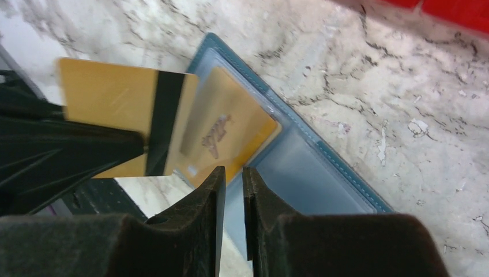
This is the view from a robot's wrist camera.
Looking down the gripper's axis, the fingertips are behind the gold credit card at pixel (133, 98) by 0.6 cm.
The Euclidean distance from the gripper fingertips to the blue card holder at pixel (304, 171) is 4.1 cm.
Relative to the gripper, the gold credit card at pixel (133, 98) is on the left.
